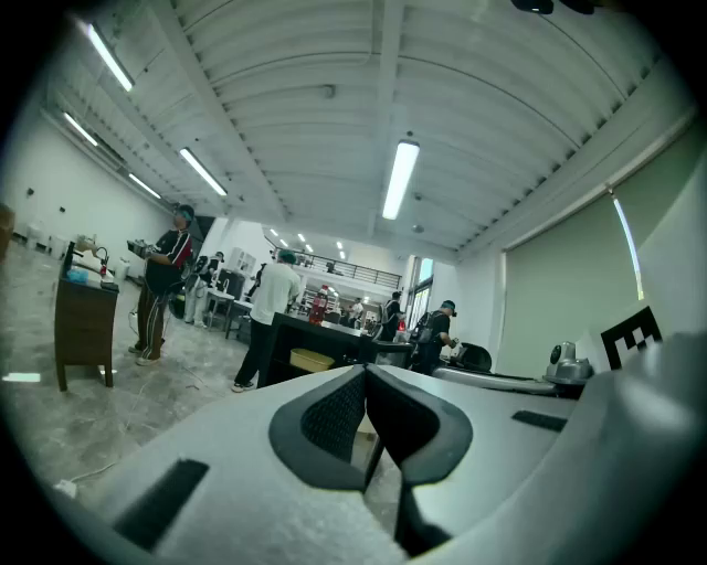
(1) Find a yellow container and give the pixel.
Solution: <310, 360>
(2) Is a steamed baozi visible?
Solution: nope
